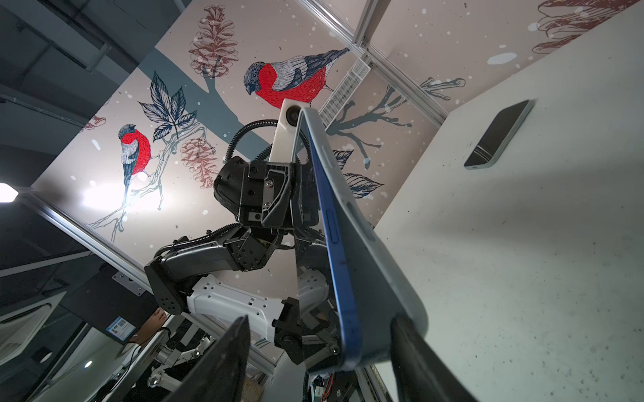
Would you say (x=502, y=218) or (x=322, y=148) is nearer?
(x=322, y=148)

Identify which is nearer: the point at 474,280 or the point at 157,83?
the point at 474,280

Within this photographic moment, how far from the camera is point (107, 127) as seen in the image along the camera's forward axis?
28.67 inches

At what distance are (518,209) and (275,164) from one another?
346mm

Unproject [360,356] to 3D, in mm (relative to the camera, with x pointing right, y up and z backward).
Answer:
(14, -52, -79)

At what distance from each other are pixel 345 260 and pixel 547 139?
0.45 meters

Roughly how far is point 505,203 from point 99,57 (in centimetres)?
294.4

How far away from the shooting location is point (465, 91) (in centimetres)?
71.4

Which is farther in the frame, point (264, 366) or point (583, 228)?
point (264, 366)

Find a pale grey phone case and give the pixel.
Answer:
[376,278]

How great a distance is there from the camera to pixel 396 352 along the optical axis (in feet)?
0.28

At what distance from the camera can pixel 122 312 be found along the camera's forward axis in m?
0.76

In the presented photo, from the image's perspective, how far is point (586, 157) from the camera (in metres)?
0.29

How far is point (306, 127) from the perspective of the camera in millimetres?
146

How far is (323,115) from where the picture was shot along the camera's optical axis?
0.77 meters

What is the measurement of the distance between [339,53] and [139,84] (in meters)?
0.69

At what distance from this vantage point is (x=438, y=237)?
44.0 cm

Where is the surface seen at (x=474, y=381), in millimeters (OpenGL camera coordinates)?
(164, -185, -242)
